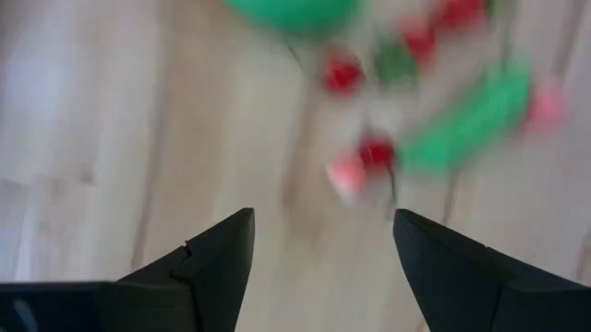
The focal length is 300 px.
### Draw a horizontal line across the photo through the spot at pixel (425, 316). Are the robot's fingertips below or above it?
above

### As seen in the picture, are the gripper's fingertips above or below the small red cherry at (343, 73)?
below

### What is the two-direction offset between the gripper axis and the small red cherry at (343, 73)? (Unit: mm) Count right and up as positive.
(18, 48)

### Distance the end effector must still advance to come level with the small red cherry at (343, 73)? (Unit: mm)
99

